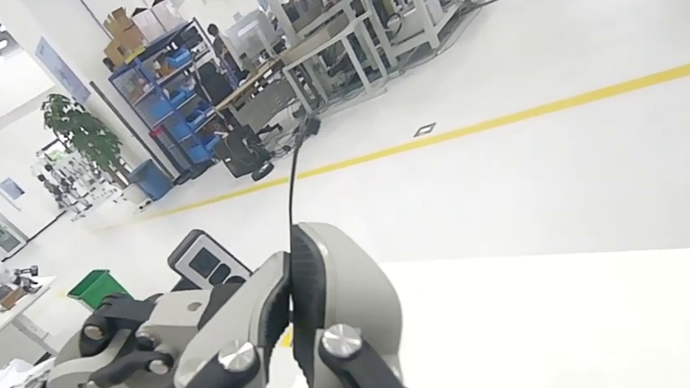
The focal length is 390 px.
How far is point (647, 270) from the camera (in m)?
0.38
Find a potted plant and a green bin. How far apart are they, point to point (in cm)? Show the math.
Potted plant: pixel (79, 130), depth ~ 498.3 cm
Green bin: pixel (99, 282), depth ~ 238.6 cm
Difference across the image ~ 232.5 cm
Depth difference = 498.3 - 238.6 = 259.7 cm
Straight-line distance = sqrt(difference across the image**2 + depth difference**2) = sqrt(232.5**2 + 259.7**2) = 348.6 cm
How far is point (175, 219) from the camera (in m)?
4.16
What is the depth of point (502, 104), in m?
2.19
